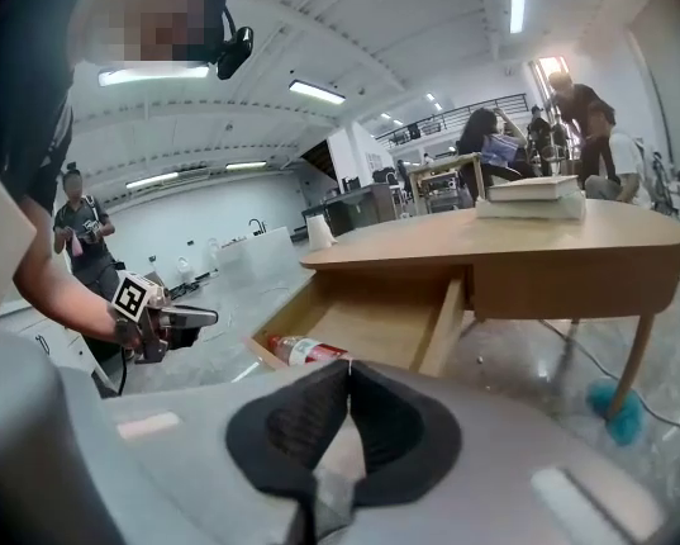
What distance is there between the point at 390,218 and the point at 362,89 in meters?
2.503

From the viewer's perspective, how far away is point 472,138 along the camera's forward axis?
1009 millimetres

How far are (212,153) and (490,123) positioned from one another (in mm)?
5179

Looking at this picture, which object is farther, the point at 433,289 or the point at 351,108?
the point at 351,108

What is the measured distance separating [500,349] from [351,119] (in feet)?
16.763

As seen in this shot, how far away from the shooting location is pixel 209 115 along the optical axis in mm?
2188

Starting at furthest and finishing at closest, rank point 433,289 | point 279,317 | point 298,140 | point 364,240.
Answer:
point 298,140, point 364,240, point 279,317, point 433,289

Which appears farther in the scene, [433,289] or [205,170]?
[205,170]

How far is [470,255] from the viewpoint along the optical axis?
0.228m

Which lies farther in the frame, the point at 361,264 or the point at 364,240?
the point at 364,240

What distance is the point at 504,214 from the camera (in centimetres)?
34.2

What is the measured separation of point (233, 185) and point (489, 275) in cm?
658.1

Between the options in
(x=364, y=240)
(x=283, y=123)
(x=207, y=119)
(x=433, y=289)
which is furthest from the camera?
(x=283, y=123)

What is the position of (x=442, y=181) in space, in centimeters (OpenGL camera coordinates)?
(208.4, 184.8, -335.9)

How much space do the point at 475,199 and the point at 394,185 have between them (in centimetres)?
312.6

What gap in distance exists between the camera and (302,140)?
15.693 ft

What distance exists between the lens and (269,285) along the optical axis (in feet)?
6.928

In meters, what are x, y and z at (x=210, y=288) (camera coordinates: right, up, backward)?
(-2.315, -0.296, -3.089)

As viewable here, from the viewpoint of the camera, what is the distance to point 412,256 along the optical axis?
289 millimetres

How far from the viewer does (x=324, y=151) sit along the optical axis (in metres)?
5.295

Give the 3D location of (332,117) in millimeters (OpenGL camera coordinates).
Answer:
(-230, 3836, -3931)

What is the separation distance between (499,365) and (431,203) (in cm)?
382.1

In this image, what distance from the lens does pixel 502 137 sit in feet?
2.782
